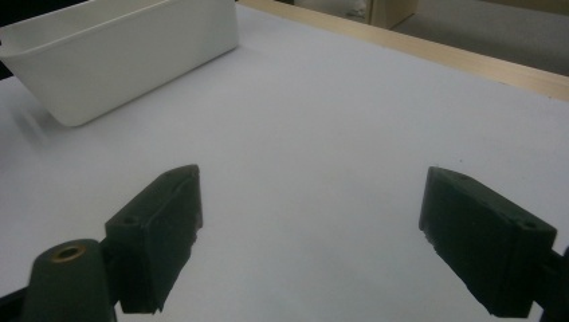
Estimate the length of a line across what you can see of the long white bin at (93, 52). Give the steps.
Actual span ≈ 25.8 cm
Opposite edges: (22, 81), (236, 17)
Apparent span = √((236 - 22)² + (81 - 17)²) = 223 px
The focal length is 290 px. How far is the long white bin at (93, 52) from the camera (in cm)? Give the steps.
Depth = focal length · actual span / apparent span = 290 · 25.8 / 223 = 33.6 cm
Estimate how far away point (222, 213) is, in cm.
24.3
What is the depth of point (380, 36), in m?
0.476
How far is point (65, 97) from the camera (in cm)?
31.4
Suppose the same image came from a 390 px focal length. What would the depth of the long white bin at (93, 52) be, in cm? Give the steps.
Depth = focal length · actual span / apparent span = 390 · 25.8 / 223 = 45.1 cm
